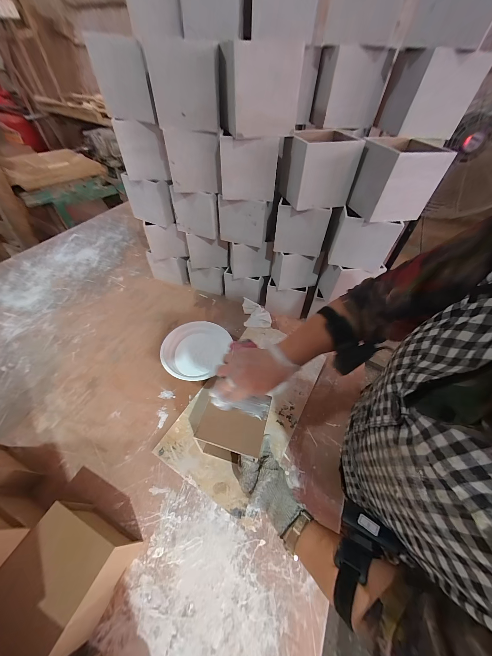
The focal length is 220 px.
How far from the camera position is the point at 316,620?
1.067 ft

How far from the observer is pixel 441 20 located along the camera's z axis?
0.353 meters

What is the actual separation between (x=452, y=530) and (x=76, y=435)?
0.596 meters

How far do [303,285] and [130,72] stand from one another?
577 millimetres

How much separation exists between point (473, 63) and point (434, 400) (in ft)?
1.833

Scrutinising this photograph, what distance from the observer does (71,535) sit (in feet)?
0.976

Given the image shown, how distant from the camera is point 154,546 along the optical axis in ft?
1.220

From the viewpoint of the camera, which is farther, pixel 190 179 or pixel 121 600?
pixel 190 179

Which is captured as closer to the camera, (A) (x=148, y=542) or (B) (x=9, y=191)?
(A) (x=148, y=542)

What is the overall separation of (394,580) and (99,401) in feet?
1.910

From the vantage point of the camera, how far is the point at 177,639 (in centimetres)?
31.3

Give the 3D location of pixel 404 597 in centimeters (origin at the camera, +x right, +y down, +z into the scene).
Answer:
(16.3, 27.8, 23.1)

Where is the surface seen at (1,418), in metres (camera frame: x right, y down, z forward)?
(-0.534, 0.198, 0.492)

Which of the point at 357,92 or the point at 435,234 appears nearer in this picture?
the point at 357,92

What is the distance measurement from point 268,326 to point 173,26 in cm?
70.6

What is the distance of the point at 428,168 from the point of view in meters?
0.376

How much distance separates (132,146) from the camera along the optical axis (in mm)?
503

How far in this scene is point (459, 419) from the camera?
178 mm

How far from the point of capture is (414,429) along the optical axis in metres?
0.196

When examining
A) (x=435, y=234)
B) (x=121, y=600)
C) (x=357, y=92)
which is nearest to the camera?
(x=121, y=600)

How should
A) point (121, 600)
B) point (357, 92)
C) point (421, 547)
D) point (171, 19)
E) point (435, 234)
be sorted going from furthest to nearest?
point (435, 234)
point (171, 19)
point (357, 92)
point (121, 600)
point (421, 547)

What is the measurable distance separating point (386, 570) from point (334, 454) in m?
0.211

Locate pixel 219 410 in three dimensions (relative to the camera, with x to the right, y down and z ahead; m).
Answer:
(-0.046, 0.146, 0.397)
